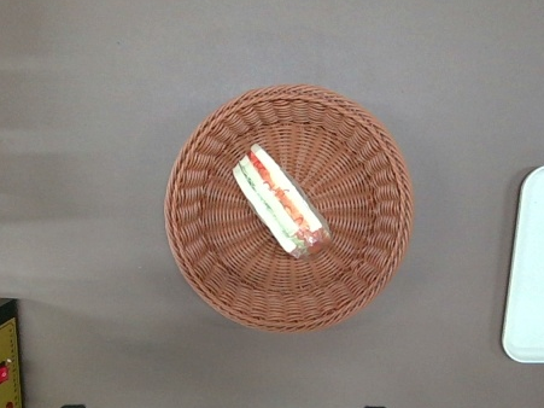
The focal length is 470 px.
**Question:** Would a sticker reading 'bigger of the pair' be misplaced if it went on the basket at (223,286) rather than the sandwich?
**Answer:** No

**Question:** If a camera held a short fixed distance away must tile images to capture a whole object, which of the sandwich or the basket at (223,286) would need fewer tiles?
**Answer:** The sandwich

